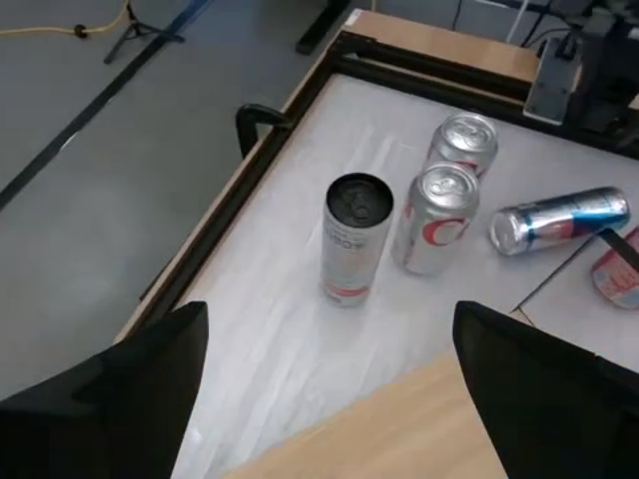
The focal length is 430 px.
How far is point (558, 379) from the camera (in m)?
0.069
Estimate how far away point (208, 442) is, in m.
0.400
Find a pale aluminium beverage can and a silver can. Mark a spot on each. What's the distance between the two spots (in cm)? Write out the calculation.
Pale aluminium beverage can: at (465, 145), depth ≈ 41.6 cm
Silver can: at (441, 205), depth ≈ 38.0 cm
Offset across the image ≈ 7.1 cm
Depth offset = 41.6 - 38.0 = 3.6 cm
Distance = sqrt(offset across the image^2 + depth offset^2) = sqrt(7.1^2 + 3.6^2) = 8.0 cm
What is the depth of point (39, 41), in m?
2.232
